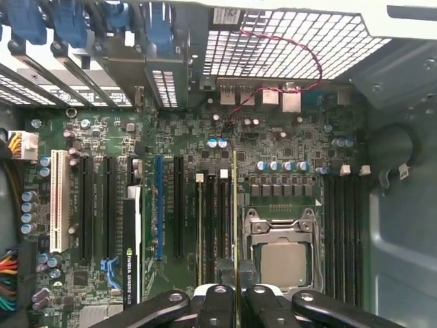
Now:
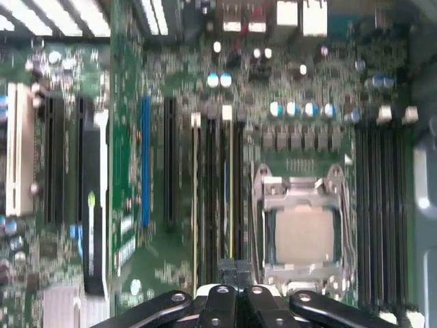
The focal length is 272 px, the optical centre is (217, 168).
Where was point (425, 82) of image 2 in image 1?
[377, 144]
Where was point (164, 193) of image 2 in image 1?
[174, 232]
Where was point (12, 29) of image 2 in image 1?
[54, 104]
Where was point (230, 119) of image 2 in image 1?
[226, 177]
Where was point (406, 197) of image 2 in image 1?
[363, 233]
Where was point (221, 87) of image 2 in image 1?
[219, 147]
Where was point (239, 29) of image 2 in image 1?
[233, 103]
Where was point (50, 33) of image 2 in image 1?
[82, 105]
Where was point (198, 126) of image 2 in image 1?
[201, 181]
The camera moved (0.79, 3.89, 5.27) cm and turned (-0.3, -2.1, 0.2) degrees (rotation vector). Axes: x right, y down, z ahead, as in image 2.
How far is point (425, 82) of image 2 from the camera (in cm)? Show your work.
Same point in image 1: (377, 144)
Lens distortion: small
Corrected for the turn = (377, 144) rotated by (0.3, 2.1, -0.2) degrees = (391, 141)
Disparity in y = 141 - 82 = 59 px
Pixels from centre = 141 - 168 = -27 px
Depth = (focal length * move down - pixels from centre * move ahead) / disparity = (272 * 3.89 - (-27) * 5.27) / 59 = (1058.08 - (-142.29)) / 59 = 1200.37 / 59 = 20.3 cm
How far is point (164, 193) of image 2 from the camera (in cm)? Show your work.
Same point in image 1: (174, 232)
Lens distortion: small
Corrected for the turn = (174, 232) rotated by (0.3, 2.1, -0.2) degrees = (184, 230)
Disparity in y = 230 - 193 = 37 px
Pixels from centre = 230 - 168 = 62 px
Depth = (focal length * move down - pixels from centre * move ahead) / disparity = (272 * 3.89 - 62 * 5.27) / 37 = (1058.08 - 326.74) / 37 = 731.34 / 37 = 19.8 cm
